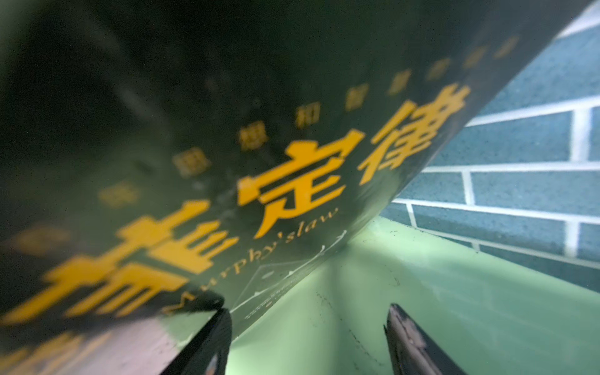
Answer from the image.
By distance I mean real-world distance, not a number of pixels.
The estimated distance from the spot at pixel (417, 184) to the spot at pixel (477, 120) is 0.083 meters.
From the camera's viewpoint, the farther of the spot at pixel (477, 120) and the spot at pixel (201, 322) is the spot at pixel (477, 120).
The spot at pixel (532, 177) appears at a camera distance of 0.168 meters.
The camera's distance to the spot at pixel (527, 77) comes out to 0.144 meters.
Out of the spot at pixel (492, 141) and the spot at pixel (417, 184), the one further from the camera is the spot at pixel (417, 184).
